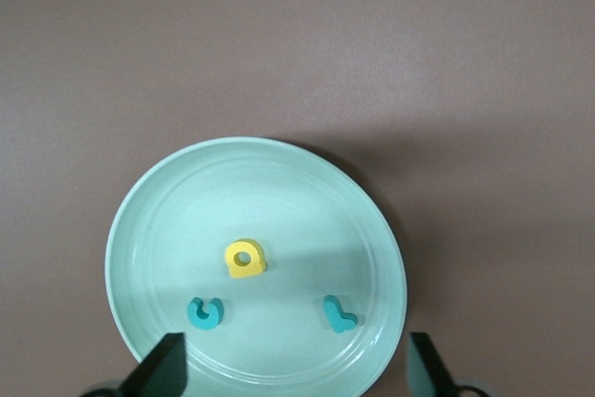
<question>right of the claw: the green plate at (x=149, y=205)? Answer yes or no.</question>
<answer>no</answer>
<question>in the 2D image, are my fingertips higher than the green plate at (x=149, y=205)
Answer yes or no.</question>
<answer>no</answer>
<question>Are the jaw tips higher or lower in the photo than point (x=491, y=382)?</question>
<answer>higher</answer>
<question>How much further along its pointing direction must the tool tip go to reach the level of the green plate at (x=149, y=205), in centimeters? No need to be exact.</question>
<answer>10 cm</answer>
